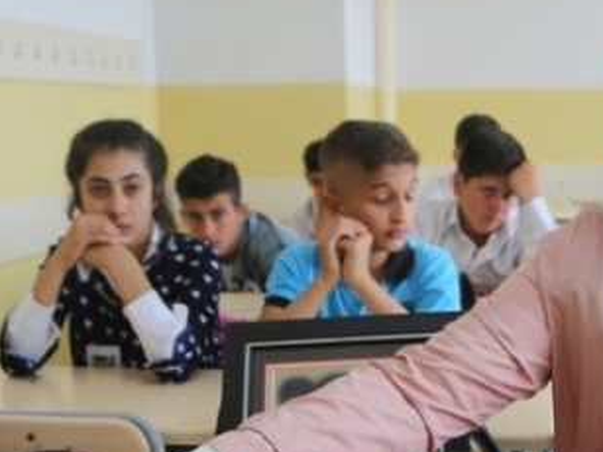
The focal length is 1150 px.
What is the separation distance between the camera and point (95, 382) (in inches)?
103

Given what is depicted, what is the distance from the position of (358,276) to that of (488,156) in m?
1.44

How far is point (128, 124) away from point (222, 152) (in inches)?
85.3

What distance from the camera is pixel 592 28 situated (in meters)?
5.77

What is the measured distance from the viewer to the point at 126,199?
2779 millimetres

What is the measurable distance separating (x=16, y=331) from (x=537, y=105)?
3.79 m

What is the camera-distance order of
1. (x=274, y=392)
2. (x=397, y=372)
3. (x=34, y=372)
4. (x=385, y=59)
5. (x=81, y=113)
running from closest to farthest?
1. (x=397, y=372)
2. (x=274, y=392)
3. (x=34, y=372)
4. (x=81, y=113)
5. (x=385, y=59)

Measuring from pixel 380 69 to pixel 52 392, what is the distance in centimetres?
355

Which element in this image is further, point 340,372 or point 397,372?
point 340,372

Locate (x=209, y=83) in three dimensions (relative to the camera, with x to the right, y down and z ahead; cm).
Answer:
(-37, -59, 507)

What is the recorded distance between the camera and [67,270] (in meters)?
2.66

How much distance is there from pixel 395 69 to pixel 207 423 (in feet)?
13.2

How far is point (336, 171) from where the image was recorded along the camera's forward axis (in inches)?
101

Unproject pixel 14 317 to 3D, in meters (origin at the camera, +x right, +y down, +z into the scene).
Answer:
(-0.61, 0.20, 2.63)

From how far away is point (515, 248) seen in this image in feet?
12.1

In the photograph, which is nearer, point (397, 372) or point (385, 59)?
point (397, 372)

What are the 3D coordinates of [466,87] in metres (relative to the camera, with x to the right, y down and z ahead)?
(0.84, -0.70, 5.90)

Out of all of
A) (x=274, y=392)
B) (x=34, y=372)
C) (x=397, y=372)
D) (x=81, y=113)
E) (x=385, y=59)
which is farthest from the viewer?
(x=385, y=59)

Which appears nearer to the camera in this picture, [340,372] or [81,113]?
[340,372]

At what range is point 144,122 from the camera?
4876 mm

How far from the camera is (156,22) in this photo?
5087 mm

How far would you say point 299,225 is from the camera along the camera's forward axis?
426 cm

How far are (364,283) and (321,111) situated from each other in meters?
2.77
